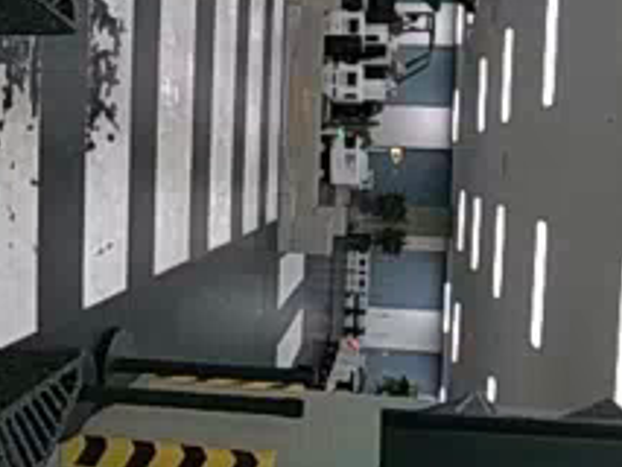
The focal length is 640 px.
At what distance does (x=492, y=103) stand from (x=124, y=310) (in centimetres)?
771.7

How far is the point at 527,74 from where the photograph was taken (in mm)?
7141

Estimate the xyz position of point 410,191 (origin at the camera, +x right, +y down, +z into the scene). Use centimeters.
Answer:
(213.5, -92.7, 1363.1)

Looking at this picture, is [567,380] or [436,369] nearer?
[567,380]

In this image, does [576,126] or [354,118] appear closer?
[576,126]

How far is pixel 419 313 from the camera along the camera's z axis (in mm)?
13921

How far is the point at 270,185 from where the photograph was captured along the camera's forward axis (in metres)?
5.977

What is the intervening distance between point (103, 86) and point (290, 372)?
55.46 inches

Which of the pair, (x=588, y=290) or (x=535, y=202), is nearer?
(x=588, y=290)

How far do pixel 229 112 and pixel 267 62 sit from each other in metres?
1.374

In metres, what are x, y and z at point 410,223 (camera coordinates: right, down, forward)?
(2.143, -0.238, 13.735)

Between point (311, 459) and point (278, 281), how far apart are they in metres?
4.454

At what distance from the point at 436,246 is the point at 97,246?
38.421 ft

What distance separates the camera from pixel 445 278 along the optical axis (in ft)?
45.223

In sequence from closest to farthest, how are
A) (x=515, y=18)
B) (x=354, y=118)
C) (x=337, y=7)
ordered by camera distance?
(x=337, y=7) < (x=515, y=18) < (x=354, y=118)

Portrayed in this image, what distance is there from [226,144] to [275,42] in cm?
197.5

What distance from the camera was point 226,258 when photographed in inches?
180.19

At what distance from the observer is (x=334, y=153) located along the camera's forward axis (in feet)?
29.393

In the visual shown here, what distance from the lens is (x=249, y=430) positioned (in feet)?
8.122

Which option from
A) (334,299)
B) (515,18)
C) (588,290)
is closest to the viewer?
(588,290)

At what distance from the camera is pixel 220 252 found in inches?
175.02

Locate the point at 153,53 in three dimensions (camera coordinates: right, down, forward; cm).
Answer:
(-76.1, -87.0, 300.8)

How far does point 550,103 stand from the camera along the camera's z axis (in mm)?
6112
